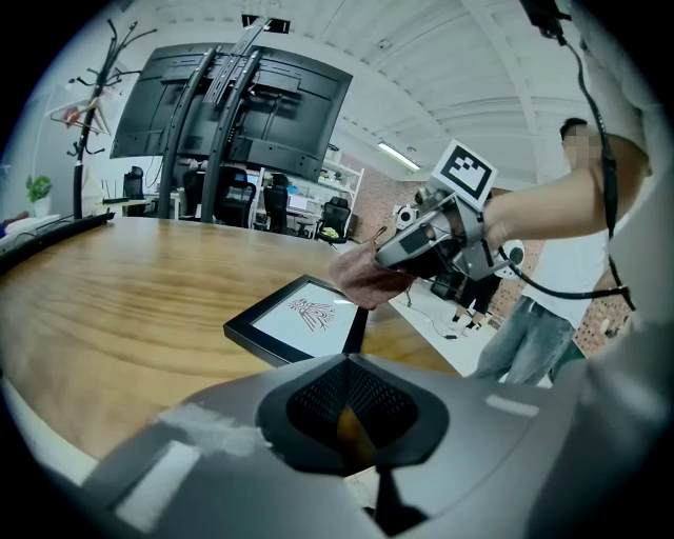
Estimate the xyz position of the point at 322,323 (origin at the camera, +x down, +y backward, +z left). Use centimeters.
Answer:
(5.2, -15.7, 1.7)

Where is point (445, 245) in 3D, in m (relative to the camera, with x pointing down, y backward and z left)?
(-0.037, -0.193, -0.147)

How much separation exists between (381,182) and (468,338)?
429.0cm

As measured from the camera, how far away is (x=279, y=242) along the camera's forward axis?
442mm

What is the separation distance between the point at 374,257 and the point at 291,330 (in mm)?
113

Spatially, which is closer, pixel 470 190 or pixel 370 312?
pixel 470 190

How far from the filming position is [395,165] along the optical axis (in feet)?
11.535

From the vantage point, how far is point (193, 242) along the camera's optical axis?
270mm

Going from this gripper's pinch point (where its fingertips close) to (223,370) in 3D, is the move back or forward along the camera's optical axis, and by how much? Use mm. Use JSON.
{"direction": "back", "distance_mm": 23}

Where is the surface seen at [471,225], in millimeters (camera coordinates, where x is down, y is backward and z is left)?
(-49, -133, -137)

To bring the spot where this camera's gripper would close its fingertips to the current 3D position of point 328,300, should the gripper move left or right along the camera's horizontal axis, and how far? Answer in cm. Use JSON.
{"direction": "left", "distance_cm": 2.3}

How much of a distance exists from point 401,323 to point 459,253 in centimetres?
12.2

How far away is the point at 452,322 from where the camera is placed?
1.855 metres

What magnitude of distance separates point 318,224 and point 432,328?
7.589 feet

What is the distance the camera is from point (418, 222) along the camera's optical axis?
0.524 feet

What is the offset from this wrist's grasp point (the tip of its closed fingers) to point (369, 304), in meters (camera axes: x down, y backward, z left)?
(-0.015, -0.076, -0.028)

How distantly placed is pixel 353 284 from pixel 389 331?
76mm

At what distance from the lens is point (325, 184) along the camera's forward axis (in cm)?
303.6

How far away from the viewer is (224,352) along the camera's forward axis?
0.330 feet

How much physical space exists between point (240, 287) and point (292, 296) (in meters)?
0.072

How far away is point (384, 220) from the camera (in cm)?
444.3

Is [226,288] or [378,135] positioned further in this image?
[378,135]

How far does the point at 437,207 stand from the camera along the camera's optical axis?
0.491ft

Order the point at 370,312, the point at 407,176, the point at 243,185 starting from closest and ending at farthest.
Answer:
1. the point at 370,312
2. the point at 243,185
3. the point at 407,176

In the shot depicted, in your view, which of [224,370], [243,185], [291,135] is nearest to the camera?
[224,370]

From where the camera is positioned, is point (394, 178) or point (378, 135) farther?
point (394, 178)

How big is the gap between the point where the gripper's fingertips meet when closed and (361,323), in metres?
0.068
